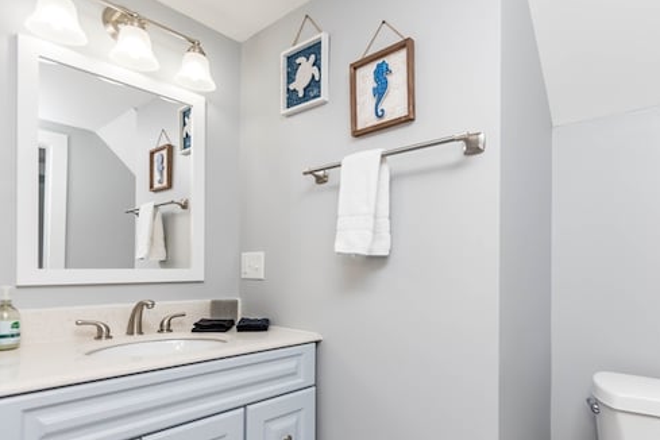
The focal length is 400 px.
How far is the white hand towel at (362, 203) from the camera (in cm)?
128.1
